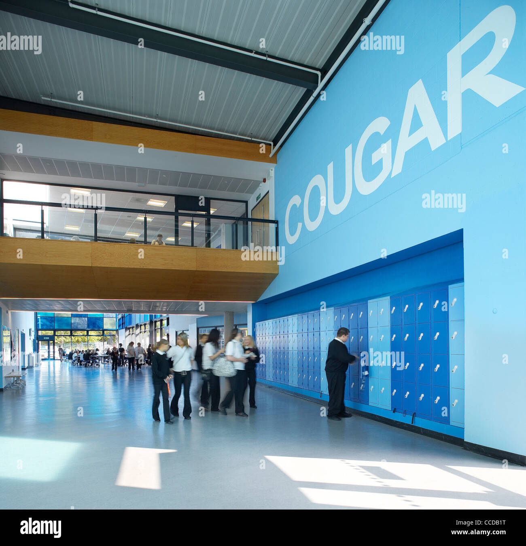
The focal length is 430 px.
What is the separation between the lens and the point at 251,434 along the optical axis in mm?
6188

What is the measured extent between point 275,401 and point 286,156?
21.2 feet

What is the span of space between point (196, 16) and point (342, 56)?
9.54ft

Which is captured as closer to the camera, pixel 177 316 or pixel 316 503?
pixel 316 503

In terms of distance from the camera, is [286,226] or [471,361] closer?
[471,361]

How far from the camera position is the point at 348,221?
8.09 metres

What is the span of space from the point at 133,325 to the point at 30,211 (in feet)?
105

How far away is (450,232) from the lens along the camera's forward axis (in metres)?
5.41

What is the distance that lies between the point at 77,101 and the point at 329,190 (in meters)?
7.00

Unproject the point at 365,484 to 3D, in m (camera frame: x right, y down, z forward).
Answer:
(0.95, 1.96, 3.96)

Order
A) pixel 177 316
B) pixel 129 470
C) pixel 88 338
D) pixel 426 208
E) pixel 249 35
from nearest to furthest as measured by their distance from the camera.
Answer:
pixel 129 470
pixel 426 208
pixel 249 35
pixel 177 316
pixel 88 338

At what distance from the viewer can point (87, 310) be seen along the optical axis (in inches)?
637

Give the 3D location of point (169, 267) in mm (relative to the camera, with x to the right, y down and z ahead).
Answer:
(-2396, -140, 10984)

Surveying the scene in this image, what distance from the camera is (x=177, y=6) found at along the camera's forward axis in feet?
25.9

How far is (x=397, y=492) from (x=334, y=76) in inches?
317

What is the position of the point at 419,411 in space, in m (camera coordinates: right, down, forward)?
(2.32, 2.05, 6.34)

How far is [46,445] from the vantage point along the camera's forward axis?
5.70 metres

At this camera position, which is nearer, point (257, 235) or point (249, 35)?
point (249, 35)

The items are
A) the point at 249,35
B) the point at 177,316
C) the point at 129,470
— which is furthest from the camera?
the point at 177,316

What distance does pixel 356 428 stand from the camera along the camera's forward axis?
263 inches

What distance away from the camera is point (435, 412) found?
19.7 feet

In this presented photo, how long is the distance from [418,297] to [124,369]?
2240 centimetres

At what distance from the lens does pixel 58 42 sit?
8.77 metres
